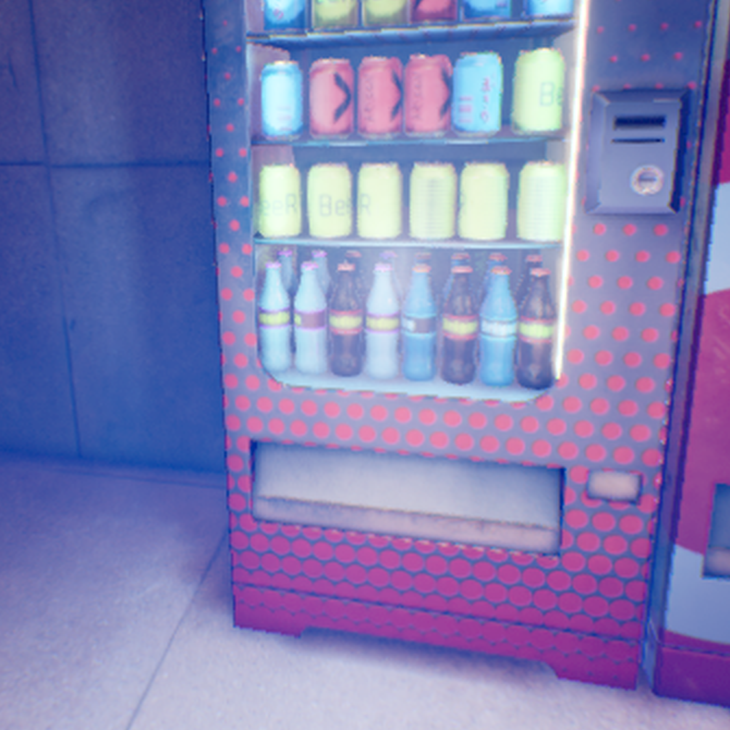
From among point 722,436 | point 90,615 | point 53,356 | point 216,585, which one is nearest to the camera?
point 722,436

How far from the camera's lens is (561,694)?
6.80ft

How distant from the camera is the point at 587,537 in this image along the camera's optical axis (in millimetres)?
1955

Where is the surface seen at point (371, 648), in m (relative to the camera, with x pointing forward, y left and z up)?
(2.17, 0.00, -0.80)

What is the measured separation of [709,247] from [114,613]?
1.94 meters

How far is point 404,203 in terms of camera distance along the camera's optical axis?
2409mm

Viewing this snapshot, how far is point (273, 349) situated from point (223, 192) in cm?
52

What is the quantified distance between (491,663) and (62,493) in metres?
1.74

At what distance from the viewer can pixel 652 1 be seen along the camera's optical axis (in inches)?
57.9

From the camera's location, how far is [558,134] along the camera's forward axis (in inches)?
70.8

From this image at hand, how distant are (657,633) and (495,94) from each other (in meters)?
1.44

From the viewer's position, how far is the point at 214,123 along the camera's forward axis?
1.65 meters

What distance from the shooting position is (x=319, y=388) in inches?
74.4

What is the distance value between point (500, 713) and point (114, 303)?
194 centimetres

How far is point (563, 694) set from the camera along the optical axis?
6.80ft

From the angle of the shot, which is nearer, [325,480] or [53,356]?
[325,480]

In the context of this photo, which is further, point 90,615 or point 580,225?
point 90,615

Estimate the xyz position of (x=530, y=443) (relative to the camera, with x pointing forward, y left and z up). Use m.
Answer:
(1.88, -0.40, -0.18)

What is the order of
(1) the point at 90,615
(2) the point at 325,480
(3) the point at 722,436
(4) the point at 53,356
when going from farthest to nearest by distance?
(4) the point at 53,356 > (1) the point at 90,615 > (2) the point at 325,480 > (3) the point at 722,436

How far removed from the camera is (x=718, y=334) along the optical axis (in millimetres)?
1719

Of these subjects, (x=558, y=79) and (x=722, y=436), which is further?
(x=722, y=436)

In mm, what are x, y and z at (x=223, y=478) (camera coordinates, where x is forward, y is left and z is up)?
(2973, 614, -462)

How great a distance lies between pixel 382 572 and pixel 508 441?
532mm
